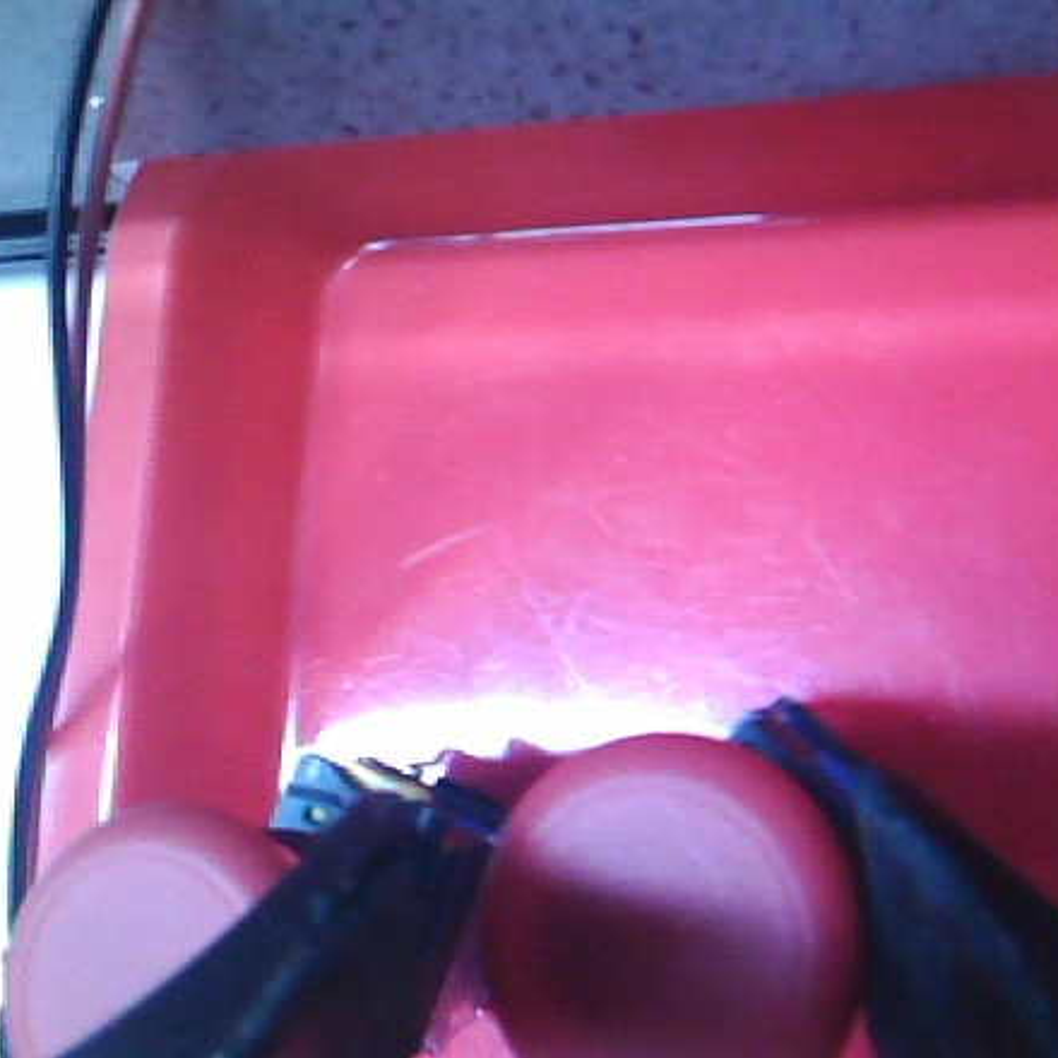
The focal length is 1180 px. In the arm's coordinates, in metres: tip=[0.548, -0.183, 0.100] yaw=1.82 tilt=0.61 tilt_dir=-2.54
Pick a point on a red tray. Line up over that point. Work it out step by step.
Red tray: at (955, 419)
Spot straight below the gripper: (650, 874)
Gap right in the image ≈ 0.034 m
Gap up in the image ≈ 0.065 m
Image right, in the arm's axes = (cos(yaw), sin(yaw)) = (cos(1.82), sin(1.82)) = (-0.247, 0.969)
Image up, in the arm's axes = (-sin(yaw), cos(yaw)) = (-0.969, -0.247)
Move = gap right × image right + gap up × image up = 0.034 × (-0.247, 0.969) + 0.065 × (-0.969, -0.247) = (-0.071, 0.017) m
New position = tip + move = (0.548, -0.183) + (-0.071, 0.017) = (0.477, -0.166) m
Distance to move = √((-0.071)² + 0.017²) = 0.073 m
Lined up before moving (within 0.02 m)? 0.073 ≥ 0.02, so no
